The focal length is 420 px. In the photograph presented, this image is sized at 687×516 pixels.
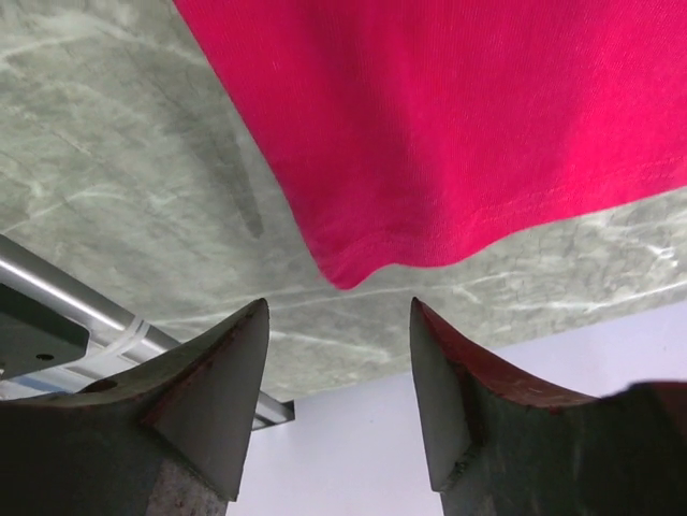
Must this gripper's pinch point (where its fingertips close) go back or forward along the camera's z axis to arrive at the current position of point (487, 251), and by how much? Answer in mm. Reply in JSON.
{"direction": "forward", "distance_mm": 28}

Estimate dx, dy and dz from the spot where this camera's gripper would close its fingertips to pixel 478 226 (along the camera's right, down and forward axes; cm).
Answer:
(5.1, -2.9, 0.2)

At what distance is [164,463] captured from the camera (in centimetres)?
6.8

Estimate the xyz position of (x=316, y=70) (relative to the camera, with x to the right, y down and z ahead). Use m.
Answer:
(-0.008, -0.041, 0.092)

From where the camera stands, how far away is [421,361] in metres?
0.115

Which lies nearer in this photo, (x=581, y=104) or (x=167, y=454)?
(x=167, y=454)

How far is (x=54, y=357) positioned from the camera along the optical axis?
17.4cm

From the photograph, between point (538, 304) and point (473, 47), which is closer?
point (473, 47)

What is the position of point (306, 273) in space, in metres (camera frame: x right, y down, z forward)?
(-0.018, 0.007, 0.167)

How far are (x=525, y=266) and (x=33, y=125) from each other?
0.184m

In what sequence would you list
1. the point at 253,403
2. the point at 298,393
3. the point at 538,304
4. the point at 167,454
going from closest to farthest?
the point at 167,454
the point at 253,403
the point at 538,304
the point at 298,393

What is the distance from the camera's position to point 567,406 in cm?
4.2

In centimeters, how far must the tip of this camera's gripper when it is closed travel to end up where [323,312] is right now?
5.0

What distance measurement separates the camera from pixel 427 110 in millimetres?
106

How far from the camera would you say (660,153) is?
137 mm

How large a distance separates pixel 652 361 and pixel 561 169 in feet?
0.724

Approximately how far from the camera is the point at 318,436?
1.053 feet

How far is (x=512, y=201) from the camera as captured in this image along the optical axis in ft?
0.474

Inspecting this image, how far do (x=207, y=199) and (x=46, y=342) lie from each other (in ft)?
0.329

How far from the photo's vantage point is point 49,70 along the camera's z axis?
0.087 meters

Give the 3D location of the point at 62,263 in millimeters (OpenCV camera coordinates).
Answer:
(-96, 3, 138)

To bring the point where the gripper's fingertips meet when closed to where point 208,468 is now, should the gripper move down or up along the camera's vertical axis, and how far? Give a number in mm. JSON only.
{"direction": "down", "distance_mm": 25}

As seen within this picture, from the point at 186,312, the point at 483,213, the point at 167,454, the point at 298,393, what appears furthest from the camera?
the point at 298,393

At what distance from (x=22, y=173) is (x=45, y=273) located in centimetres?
4.6

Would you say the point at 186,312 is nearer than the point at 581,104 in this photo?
No

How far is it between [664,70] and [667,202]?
8.1 cm

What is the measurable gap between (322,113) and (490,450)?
8.0 centimetres
